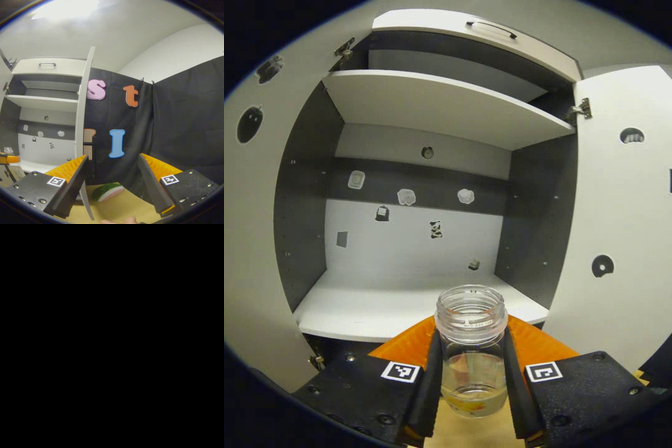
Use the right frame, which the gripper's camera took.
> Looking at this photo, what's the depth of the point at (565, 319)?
275 mm
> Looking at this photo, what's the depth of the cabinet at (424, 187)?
506 mm
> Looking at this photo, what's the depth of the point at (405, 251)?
521 mm
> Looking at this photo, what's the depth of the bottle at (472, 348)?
93 mm
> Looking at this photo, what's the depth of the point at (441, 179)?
513 mm
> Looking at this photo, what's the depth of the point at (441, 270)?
556 mm
